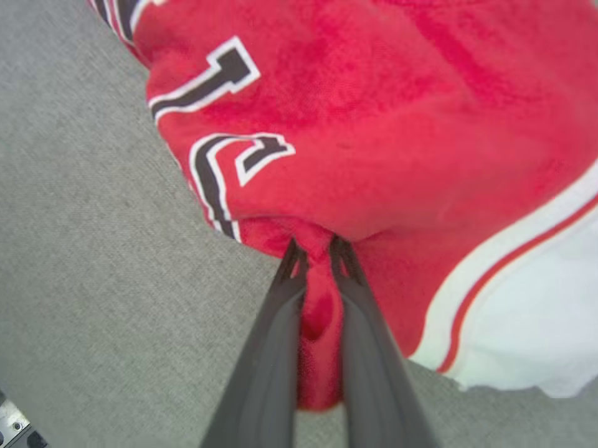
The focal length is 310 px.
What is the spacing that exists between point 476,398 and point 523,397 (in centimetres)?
2.4

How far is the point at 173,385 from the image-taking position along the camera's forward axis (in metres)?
0.149

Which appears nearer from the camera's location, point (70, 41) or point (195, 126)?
point (195, 126)

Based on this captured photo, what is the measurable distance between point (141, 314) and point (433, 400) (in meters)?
0.146

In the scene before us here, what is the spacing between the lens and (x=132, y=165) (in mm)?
145

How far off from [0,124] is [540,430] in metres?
0.309

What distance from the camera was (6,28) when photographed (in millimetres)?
148

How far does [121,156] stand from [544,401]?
23.6cm

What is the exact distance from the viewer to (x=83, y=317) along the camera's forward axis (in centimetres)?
15.1

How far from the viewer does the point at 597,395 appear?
0.456 feet

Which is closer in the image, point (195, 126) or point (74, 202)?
point (195, 126)

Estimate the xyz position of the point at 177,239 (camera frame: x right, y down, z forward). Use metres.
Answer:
(-0.056, 0.007, 0.144)

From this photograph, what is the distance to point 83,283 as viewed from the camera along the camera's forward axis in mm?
150

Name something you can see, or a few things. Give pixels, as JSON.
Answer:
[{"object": "red cloth", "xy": [416, 124]}]

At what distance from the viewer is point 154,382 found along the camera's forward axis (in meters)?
0.150

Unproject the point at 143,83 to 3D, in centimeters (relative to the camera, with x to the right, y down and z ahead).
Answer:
(-7.2, -6.6, 14.3)

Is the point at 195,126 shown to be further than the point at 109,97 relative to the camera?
No

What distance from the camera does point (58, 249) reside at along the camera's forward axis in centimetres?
15.0
